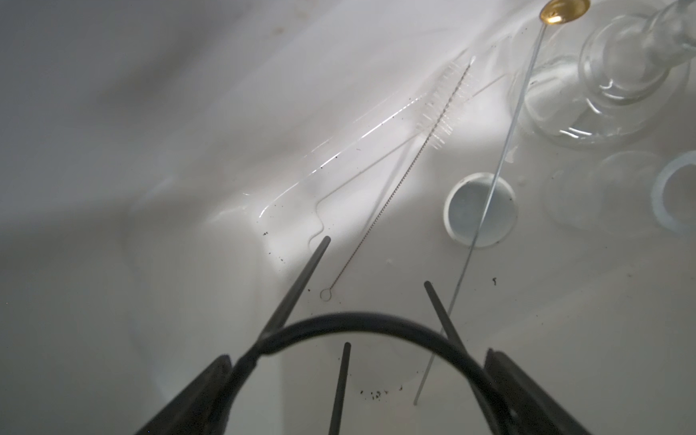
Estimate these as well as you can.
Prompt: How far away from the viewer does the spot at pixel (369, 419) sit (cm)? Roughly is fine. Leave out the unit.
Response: 23

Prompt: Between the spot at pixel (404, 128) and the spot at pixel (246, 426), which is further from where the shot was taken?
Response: spot at pixel (404, 128)

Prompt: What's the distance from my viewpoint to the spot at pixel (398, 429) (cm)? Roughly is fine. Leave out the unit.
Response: 23

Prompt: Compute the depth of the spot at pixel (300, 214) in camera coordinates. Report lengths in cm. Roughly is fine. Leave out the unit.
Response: 22

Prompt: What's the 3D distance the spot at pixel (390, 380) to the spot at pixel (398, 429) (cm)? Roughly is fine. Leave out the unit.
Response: 4

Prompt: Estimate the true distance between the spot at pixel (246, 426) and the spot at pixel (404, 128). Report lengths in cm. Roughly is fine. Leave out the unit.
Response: 19

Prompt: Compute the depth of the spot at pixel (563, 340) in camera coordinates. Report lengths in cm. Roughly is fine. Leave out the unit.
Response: 20

